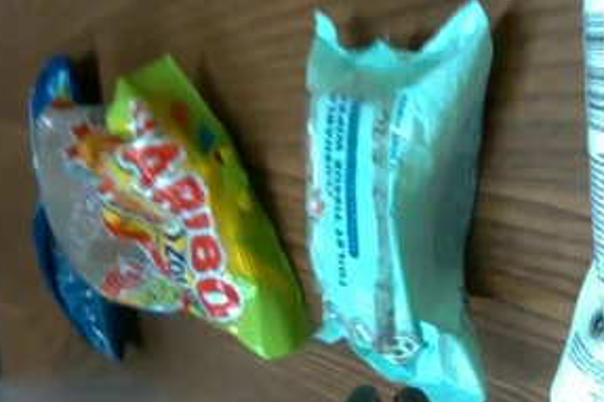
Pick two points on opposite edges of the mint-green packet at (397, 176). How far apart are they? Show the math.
Real size: about 10.5 cm
Edges: (393, 380), (400, 50)
Size in the image = sqrt((400 - 393)^2 + (380 - 50)^2) = 330 px
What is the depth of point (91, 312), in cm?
40.5
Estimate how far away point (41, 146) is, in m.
0.318
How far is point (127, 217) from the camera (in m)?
0.301
